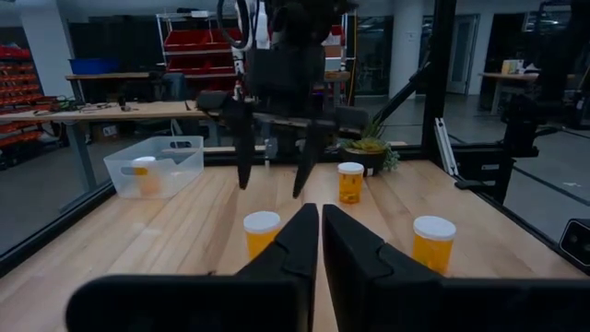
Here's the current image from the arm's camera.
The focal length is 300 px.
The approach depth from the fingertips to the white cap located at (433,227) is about 0.202m.
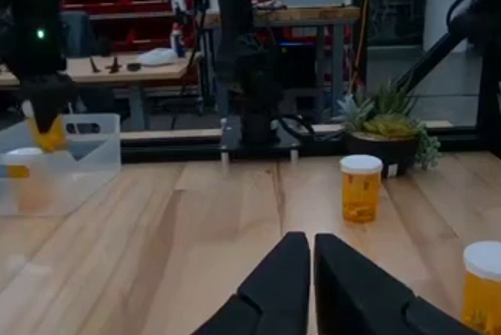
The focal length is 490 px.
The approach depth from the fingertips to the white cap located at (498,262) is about 0.200m.
